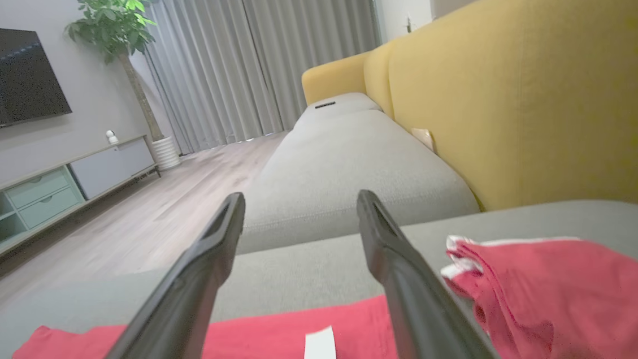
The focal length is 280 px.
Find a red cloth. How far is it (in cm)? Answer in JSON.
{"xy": [564, 294], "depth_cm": 18.7}
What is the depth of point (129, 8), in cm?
293.0
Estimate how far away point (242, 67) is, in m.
3.68
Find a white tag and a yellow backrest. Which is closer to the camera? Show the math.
White tag: pixel (322, 337), depth ≈ 23.3 cm
Yellow backrest: pixel (524, 77), depth ≈ 41.9 cm
Compare the depths: 23.3 < 41.9
Closer to the camera: white tag
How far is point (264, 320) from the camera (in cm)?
28.0
